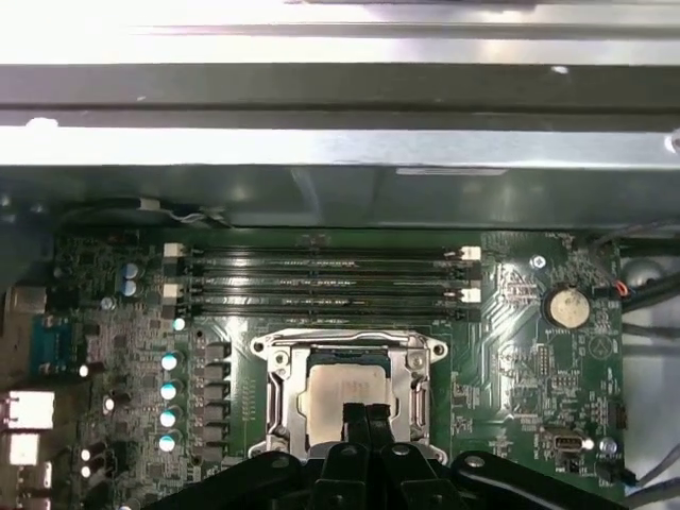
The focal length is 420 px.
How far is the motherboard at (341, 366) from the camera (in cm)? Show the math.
Physical span ≈ 30.5 cm
Edges: (24, 370), (621, 363)
Apparent span = √((621 − 24)² + (370 − 363)²) = 597 px
Depth = focal length × physical span / apparent span = 420 × 30.5 / 597 = 21.5 cm
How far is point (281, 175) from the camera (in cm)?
13.5
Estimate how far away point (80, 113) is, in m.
0.077
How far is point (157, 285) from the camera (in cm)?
22.4
